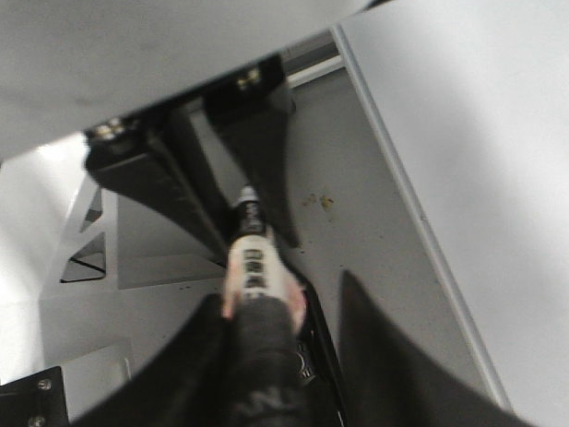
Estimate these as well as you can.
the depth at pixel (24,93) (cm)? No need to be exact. approx. 9 cm
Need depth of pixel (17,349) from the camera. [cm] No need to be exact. approx. 46 cm
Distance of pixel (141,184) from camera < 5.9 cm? no
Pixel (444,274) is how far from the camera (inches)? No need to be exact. approx. 15 in
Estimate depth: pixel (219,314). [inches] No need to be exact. approx. 4 in
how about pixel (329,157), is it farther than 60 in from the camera no
